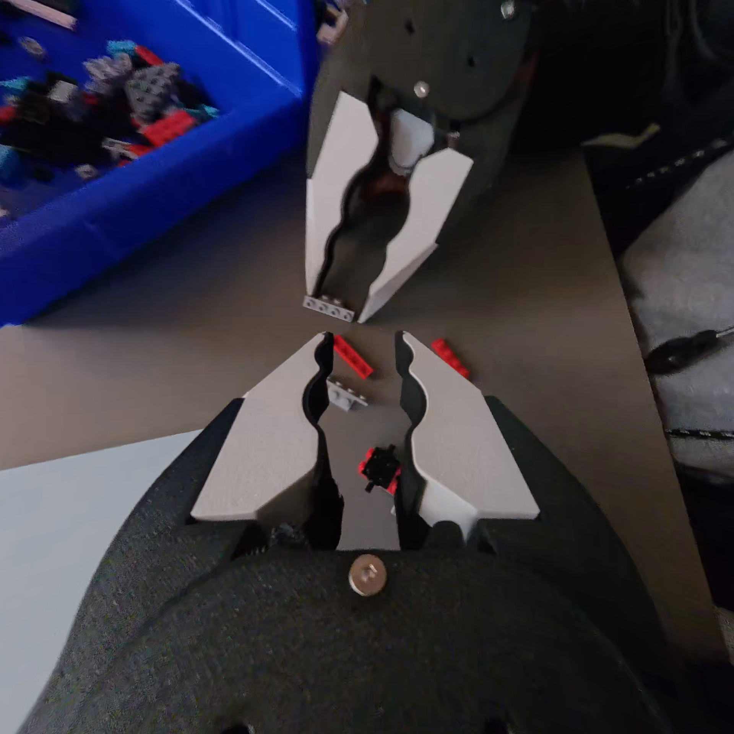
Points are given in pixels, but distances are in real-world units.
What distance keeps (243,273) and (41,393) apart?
118 mm

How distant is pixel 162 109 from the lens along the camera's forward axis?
0.677 ft

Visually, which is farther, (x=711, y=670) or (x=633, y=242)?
(x=633, y=242)

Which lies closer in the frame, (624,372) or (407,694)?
(407,694)

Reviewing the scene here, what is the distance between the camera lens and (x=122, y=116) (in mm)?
200

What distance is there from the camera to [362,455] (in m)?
0.175

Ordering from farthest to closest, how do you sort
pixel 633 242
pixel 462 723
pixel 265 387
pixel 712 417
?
pixel 633 242, pixel 712 417, pixel 265 387, pixel 462 723

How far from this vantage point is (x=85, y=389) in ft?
0.509

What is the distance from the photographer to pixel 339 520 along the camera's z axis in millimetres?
161

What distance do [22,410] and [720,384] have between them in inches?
16.11

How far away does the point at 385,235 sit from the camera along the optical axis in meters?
0.230

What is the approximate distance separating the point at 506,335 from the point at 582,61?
0.220 meters

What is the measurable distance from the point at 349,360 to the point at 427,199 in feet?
0.317

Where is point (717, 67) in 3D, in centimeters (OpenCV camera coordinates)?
(25.6, -21.9, 22.5)

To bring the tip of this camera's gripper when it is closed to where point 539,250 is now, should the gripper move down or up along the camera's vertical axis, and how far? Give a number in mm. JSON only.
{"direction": "up", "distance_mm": 82}

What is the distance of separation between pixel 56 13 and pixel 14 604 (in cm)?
35.9

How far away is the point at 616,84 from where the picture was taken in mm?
249

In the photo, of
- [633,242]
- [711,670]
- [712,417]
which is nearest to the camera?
[711,670]

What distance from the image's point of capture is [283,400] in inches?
3.65

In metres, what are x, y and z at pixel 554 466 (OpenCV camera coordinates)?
(0.044, 0.023, 0.073)

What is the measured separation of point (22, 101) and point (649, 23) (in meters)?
0.422

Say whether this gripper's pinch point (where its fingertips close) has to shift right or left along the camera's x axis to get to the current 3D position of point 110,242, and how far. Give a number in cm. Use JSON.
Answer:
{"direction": "left", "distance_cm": 12.2}

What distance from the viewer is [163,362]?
16.8 centimetres

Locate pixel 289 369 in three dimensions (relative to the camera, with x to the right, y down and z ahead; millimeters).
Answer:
(-27, 1, 106)

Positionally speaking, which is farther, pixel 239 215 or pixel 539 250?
pixel 539 250

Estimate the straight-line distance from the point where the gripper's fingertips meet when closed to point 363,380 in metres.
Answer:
0.045

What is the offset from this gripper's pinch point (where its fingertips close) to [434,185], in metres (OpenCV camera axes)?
(0.034, -0.076, 0.004)
